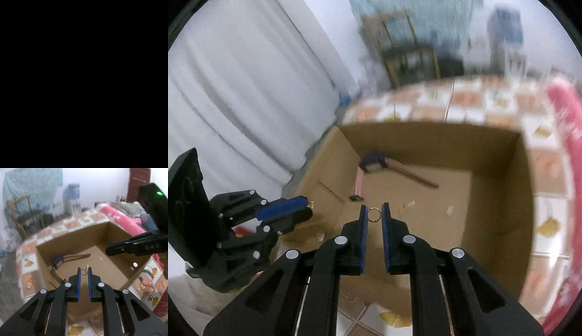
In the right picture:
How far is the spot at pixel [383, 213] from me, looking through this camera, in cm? 10.8cm
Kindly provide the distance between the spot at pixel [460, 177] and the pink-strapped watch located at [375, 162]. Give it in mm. 157mm
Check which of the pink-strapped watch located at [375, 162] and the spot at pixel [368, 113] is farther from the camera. the spot at pixel [368, 113]
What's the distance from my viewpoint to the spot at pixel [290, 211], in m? 0.131m
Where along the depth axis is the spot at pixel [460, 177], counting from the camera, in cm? 24.7cm
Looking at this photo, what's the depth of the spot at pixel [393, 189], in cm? 29.0cm
